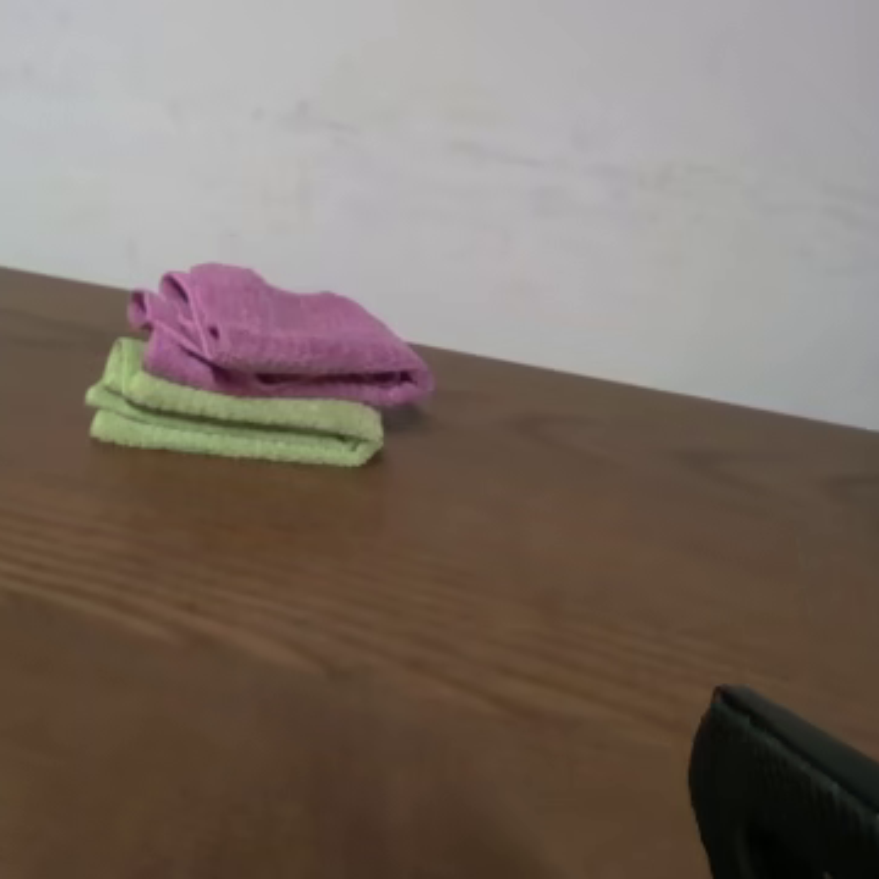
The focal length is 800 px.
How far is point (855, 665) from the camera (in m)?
0.368
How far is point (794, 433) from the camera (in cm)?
57.3
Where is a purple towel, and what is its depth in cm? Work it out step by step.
Pixel: (252, 340)
Edge pixels: (131, 316), (418, 357)
Size in pixels = √((418 - 131)² + (357 - 316)²) = 290 px
Physical size ≈ 16.5 cm
Distance = focal length × physical size / size in pixels = 800 × 16.5 / 290 = 45.5 cm
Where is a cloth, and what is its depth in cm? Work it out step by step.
Pixel: (169, 416)
Edge pixels: (97, 383), (362, 460)
Size in pixels = √((362 - 97)² + (460 - 383)²) = 276 px
Physical size ≈ 15.3 cm
Distance = focal length × physical size / size in pixels = 800 × 15.3 / 276 = 44.3 cm
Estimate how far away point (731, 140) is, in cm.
55.0
